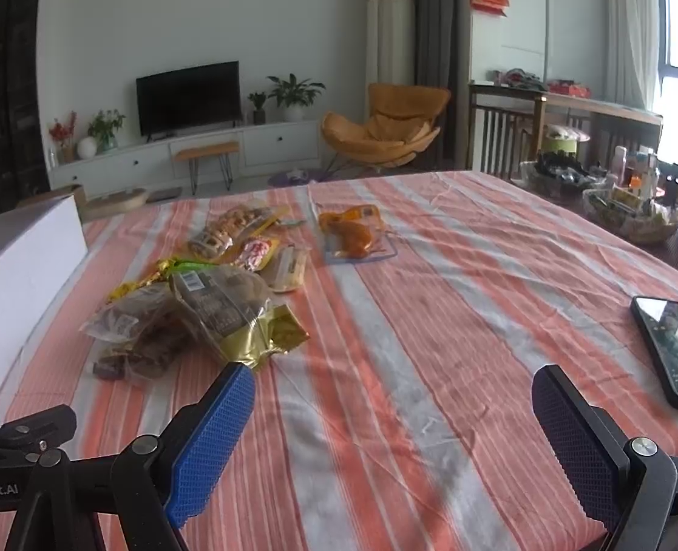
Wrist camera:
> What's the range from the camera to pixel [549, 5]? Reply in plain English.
Along the camera's viewing axis, pixel [549, 5] is 201.0 centimetres out.
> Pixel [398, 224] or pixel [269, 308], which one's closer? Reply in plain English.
Weighing pixel [269, 308] against pixel [398, 224] for camera distance, the nearer is pixel [269, 308].
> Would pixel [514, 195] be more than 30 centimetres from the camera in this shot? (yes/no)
yes
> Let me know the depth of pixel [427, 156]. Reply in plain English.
Pixel [427, 156] sits 251.6 centimetres from the camera.
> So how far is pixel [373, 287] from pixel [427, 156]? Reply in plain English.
As the crow flies, pixel [373, 287] to pixel [427, 156] is 236.5 centimetres.
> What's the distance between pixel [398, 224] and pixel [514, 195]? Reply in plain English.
Between pixel [398, 224] and pixel [514, 195], the distance is 28.5 centimetres.
